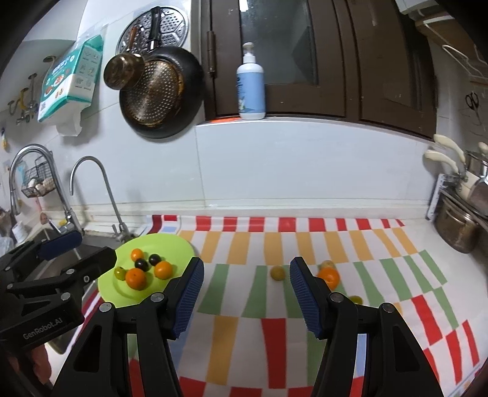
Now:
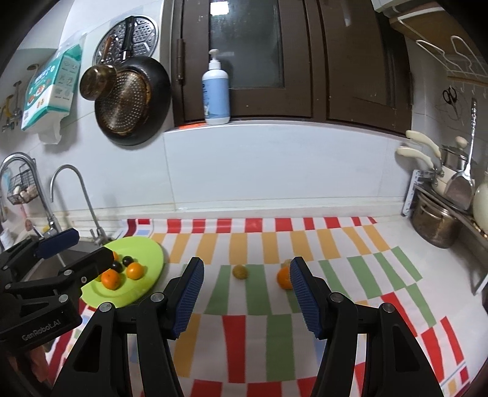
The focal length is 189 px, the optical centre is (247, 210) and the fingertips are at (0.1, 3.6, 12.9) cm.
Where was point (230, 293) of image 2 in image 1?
[268, 295]
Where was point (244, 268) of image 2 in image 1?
[281, 269]
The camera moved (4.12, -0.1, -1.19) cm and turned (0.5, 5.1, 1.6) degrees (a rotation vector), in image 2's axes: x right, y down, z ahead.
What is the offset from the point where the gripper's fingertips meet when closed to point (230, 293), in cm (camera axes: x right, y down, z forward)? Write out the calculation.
In image 1: (268, 295)
Lens distortion: too large to triangulate
Estimated depth ≈ 29.7 cm
Right of the camera ≈ -2.8 cm
Down from the camera ≈ 14.0 cm
From the fingertips = (right, down, depth) - fingertips = (-2.8, 14.0, 29.7) - (0.1, 3.6, 12.9) = (-2.9, 10.4, 16.8) cm
If I closed now, would that point be between the fingertips? no
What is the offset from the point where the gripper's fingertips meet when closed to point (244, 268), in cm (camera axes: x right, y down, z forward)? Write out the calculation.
In image 1: (281, 269)
Lens distortion: too large to triangulate
Estimated depth ≈ 32.1 cm
Right of the camera ≈ -0.5 cm
Down from the camera ≈ 10.3 cm
From the fingertips = (right, down, depth) - fingertips = (-0.5, 10.3, 32.1) - (0.1, 3.6, 12.9) = (-0.6, 6.7, 19.2) cm
If I closed now, would that point be between the fingertips? no
